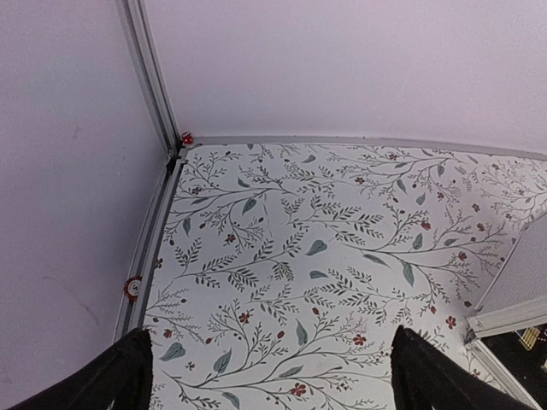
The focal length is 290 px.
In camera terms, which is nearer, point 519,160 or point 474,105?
point 474,105

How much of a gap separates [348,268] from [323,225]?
0.240ft

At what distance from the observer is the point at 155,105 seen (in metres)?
0.470

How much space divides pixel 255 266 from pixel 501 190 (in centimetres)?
46.5

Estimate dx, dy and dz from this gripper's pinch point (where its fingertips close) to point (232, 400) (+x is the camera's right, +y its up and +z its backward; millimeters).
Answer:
(-43, -165, -171)

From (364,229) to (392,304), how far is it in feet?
0.376

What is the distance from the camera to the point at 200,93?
1.572 ft

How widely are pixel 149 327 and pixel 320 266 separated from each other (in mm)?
232

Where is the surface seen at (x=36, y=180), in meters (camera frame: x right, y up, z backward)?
(-0.233, 0.020, -0.225)

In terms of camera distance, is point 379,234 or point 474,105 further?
point 474,105

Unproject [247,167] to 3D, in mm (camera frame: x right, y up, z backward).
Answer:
(-39, 55, -477)

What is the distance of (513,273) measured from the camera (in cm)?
25.5

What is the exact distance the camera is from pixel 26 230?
0.695ft

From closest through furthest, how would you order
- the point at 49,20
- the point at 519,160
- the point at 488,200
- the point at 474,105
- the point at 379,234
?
the point at 49,20
the point at 379,234
the point at 488,200
the point at 474,105
the point at 519,160

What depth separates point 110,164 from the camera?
36.3 cm

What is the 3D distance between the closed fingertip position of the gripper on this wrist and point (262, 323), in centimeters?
24.6

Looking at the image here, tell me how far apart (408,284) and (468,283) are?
0.321 feet

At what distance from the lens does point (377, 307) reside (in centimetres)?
32.6

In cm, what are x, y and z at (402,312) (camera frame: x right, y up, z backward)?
(16.2, -13.7, -31.8)

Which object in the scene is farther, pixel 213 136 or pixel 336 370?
pixel 213 136

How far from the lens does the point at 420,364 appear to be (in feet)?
0.231

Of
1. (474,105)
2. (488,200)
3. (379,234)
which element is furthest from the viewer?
(474,105)

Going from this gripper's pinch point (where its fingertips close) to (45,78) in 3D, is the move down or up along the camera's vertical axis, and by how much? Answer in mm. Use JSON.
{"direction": "up", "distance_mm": 178}

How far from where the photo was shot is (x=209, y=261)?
37.3 centimetres

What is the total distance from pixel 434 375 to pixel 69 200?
0.355 metres

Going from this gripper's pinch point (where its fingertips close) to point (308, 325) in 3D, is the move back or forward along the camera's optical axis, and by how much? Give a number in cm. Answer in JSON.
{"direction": "forward", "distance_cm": 22.4}

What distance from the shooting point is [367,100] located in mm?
473
